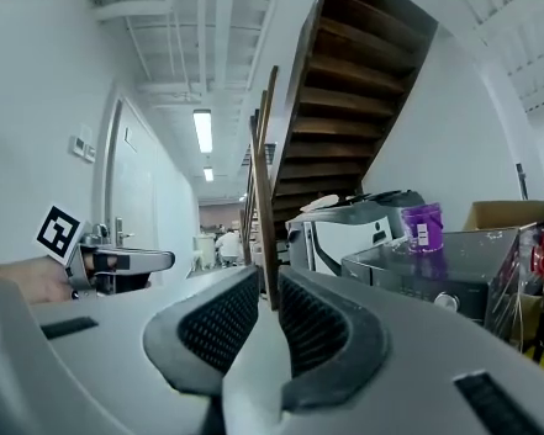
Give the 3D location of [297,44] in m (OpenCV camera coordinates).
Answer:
(0.197, -1.263, 1.009)

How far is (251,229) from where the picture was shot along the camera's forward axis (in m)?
3.52

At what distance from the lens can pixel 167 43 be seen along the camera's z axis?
38.49 inches

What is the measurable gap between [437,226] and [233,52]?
194.8 centimetres

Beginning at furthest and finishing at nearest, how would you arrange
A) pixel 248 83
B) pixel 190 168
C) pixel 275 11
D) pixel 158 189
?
pixel 190 168 > pixel 158 189 > pixel 248 83 > pixel 275 11

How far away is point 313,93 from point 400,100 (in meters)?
1.03

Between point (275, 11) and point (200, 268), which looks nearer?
point (275, 11)

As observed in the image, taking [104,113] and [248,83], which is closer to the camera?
[104,113]

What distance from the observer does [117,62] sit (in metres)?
0.81

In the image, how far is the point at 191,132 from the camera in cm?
264.0

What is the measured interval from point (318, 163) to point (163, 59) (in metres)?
1.90

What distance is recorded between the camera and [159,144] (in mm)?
2043

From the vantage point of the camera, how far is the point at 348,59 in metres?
1.11

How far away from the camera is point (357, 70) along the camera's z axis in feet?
3.79

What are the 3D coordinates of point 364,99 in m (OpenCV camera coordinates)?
(0.894, -1.088, 1.426)

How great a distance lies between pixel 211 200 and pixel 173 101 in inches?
111.42

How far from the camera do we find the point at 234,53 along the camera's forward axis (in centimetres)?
127.8

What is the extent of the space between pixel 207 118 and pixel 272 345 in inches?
93.15

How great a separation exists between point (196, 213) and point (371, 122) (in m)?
3.84

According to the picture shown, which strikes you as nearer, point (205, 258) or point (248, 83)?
point (248, 83)

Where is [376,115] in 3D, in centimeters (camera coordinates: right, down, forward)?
(108.7, -100.4, 156.3)

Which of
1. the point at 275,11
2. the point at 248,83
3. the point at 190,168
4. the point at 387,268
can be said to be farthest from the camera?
the point at 190,168

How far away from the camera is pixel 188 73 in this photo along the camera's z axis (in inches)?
52.05
